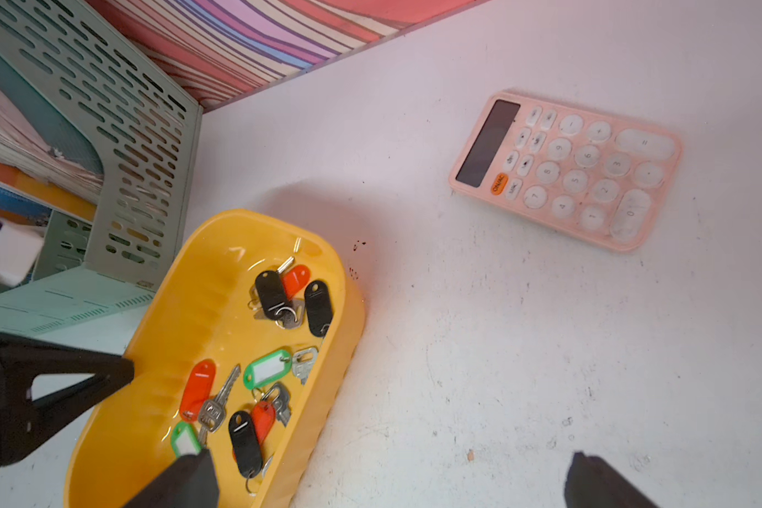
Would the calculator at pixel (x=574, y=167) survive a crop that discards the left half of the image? yes
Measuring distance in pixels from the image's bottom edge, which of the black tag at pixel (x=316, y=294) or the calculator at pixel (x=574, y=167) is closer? the black tag
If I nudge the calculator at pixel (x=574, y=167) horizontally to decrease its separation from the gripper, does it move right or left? left
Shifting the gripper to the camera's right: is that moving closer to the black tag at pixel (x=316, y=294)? no
